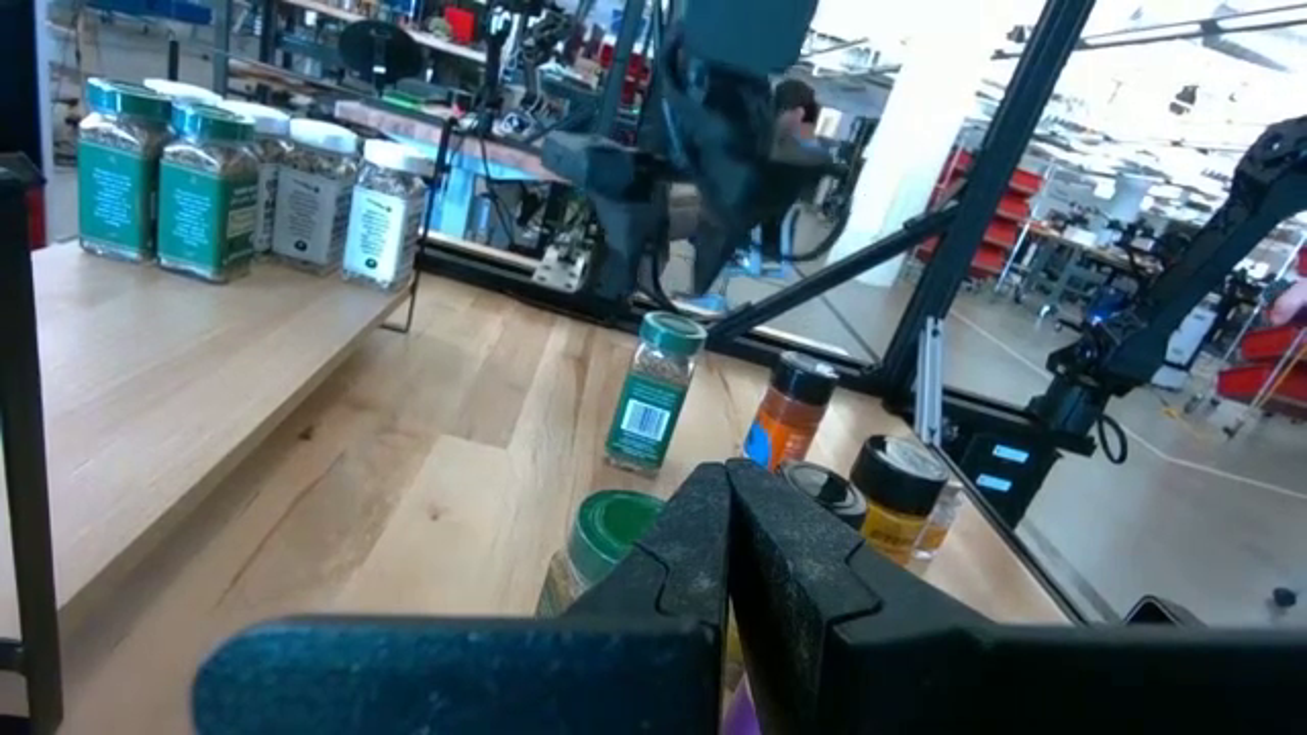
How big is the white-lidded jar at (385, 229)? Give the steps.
True span ~ 10.6 cm
Edge pixels: (375, 285), (400, 146)
Span in the image = sqrt((400 - 375)**2 + (285 - 146)**2) = 141 px
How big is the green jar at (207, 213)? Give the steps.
True span ~ 10.9 cm
Edge pixels: (206, 280), (211, 106)
Span in the image = sqrt((211 - 206)**2 + (280 - 106)**2) = 174 px
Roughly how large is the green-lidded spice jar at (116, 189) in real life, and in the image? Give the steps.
True span ~ 10.9 cm
Edge pixels: (109, 255), (130, 83)
Span in the image = sqrt((130 - 109)**2 + (255 - 83)**2) = 173 px
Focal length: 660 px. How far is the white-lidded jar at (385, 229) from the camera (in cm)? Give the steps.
Depth = focal length * true span / span in the image = 660 * 10.6 / 141 = 49.6 cm
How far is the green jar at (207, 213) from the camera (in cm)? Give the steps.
Depth = focal length * true span / span in the image = 660 * 10.9 / 174 = 41.3 cm
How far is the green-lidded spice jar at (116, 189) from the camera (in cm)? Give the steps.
Depth = focal length * true span / span in the image = 660 * 10.9 / 173 = 41.6 cm
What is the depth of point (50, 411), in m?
0.28
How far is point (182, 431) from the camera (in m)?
0.29
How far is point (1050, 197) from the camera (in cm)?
441.3
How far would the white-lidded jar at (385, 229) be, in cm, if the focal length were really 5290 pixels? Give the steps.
Depth = focal length * true span / span in the image = 5290 * 10.6 / 141 = 397.7 cm
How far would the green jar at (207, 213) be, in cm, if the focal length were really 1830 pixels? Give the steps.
Depth = focal length * true span / span in the image = 1830 * 10.9 / 174 = 114.6 cm
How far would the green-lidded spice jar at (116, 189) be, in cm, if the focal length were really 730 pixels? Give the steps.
Depth = focal length * true span / span in the image = 730 * 10.9 / 173 = 46.0 cm
